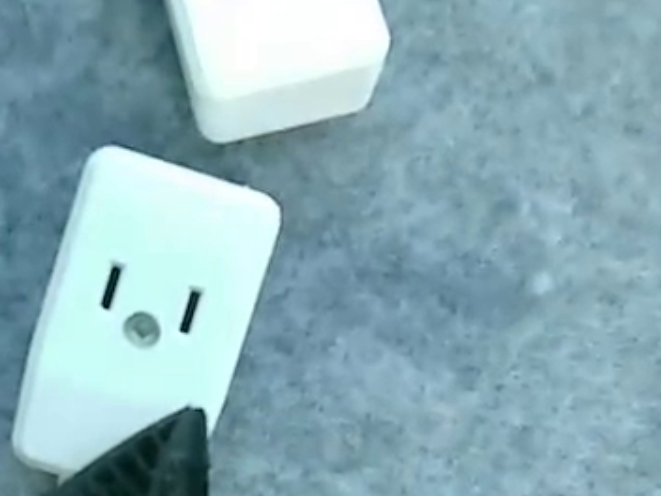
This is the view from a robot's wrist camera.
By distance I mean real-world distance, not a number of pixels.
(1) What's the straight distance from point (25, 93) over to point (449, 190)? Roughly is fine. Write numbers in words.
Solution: eight centimetres
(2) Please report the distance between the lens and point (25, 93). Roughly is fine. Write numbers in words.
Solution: fifteen centimetres
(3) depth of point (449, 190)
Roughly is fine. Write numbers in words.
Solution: sixteen centimetres
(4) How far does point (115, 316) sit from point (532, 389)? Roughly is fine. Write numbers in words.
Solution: eight centimetres
